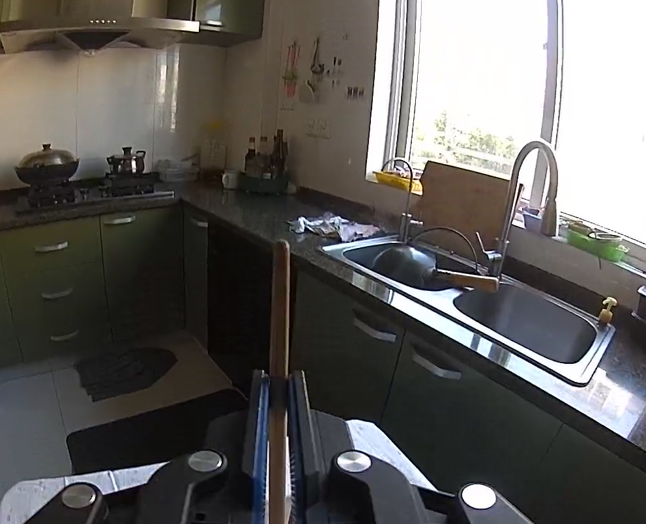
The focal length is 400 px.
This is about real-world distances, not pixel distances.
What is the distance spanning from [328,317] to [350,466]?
99.1 cm

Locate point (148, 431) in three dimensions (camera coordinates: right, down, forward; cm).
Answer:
(-66.8, 65.8, 135.3)

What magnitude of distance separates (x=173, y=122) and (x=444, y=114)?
59.18 inches

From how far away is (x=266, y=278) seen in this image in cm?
127.5

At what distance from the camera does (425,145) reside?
1.53 metres

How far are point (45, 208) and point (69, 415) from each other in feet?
2.94

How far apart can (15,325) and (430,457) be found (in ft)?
5.56

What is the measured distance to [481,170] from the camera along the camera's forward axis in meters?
1.36

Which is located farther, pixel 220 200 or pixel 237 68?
pixel 237 68

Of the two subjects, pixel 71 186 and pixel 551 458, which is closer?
pixel 551 458

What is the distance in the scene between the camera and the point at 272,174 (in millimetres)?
1882

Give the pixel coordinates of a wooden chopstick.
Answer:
(279, 316)

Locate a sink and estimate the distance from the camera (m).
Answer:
[521,322], 1.021 m

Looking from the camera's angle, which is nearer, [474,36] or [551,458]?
[551,458]

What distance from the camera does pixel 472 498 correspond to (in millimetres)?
66

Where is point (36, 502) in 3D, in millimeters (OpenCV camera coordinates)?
(-360, 309, 346)

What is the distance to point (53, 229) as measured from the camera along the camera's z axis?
4.545 feet

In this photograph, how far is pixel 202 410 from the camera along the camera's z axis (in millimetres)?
1516

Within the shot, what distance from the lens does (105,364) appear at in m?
1.69
